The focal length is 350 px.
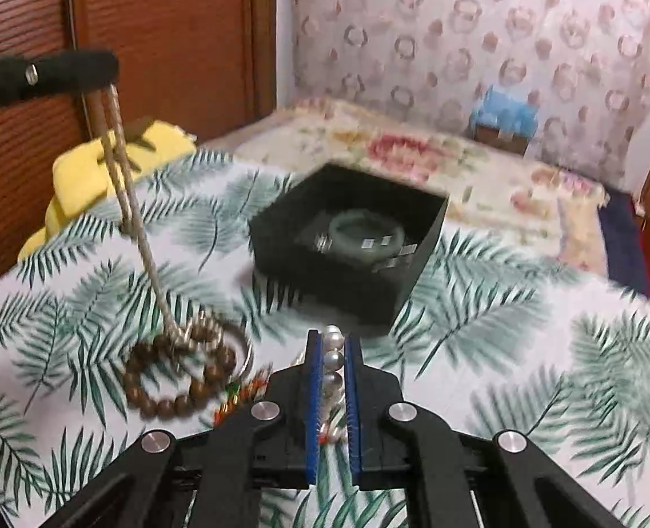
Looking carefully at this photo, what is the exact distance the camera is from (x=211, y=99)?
1136 mm

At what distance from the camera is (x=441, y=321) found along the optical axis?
270 millimetres

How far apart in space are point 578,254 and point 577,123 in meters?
1.268

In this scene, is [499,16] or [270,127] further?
[499,16]

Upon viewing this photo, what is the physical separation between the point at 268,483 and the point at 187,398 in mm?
162

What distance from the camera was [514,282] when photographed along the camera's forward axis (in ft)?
0.986

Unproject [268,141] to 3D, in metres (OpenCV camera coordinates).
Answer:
(-0.190, -0.406, 1.113)

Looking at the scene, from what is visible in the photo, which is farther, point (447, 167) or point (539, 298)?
point (447, 167)

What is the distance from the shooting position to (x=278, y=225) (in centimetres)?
30.8

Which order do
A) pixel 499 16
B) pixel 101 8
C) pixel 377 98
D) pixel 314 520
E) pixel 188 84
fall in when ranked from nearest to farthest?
pixel 314 520
pixel 101 8
pixel 188 84
pixel 499 16
pixel 377 98

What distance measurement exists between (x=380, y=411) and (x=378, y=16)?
2.215 meters

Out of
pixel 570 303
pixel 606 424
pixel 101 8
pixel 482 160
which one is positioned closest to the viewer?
pixel 606 424

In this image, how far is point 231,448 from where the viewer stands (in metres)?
0.067

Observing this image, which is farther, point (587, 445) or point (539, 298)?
point (539, 298)

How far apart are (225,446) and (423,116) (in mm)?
2205

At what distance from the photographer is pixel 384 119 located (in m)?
1.363

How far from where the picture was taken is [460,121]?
1.875 m

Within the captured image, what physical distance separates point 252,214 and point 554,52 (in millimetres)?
1972

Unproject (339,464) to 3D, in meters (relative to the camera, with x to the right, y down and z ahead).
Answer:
(0.008, 0.121, 0.188)

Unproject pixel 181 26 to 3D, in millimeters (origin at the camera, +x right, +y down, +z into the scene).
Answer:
(-465, -755, 867)

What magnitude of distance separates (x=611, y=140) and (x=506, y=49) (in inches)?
31.39

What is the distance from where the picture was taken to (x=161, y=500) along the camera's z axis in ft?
0.176

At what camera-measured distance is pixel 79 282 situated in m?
0.295
